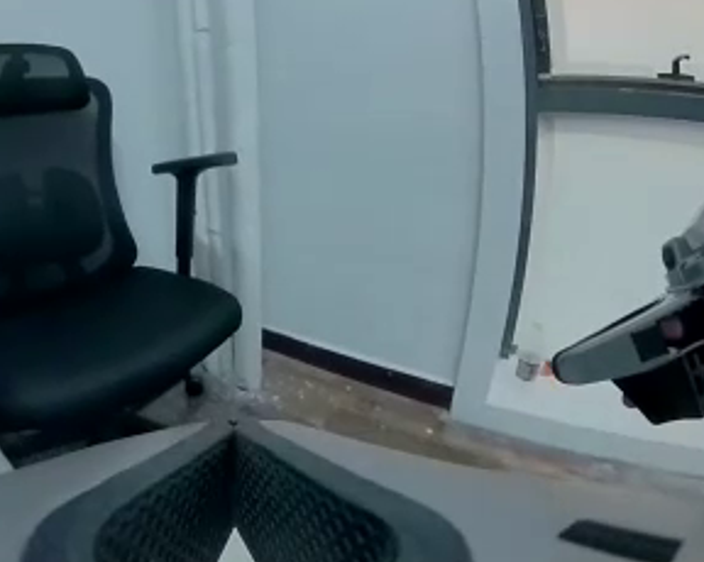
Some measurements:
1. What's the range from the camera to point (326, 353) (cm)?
121.6 centimeters
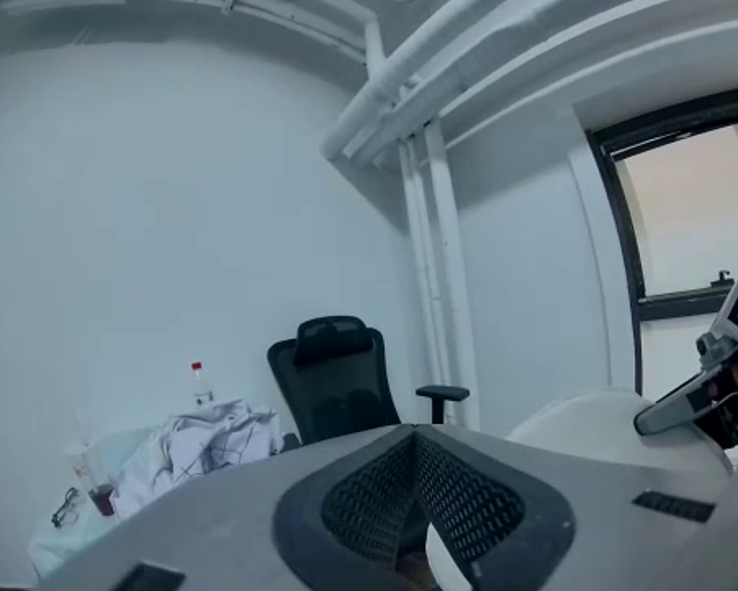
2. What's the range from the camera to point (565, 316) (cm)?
79.6 centimeters
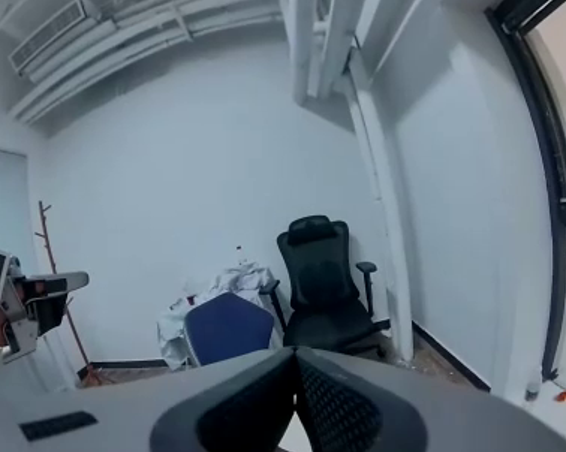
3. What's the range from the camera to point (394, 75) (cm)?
109.9 centimeters
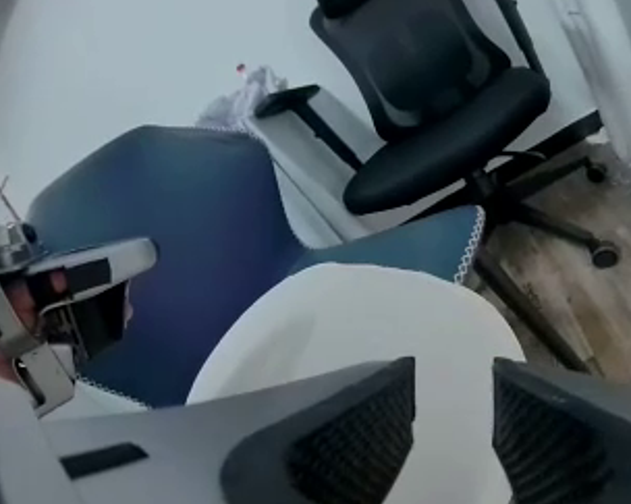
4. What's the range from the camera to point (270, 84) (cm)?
77.0 centimeters
